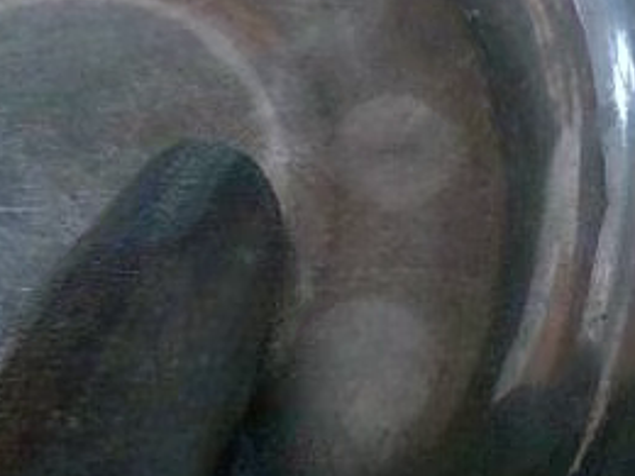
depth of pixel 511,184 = 107 millimeters
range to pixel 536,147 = 105 millimeters
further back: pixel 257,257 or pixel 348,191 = Pixel 348,191
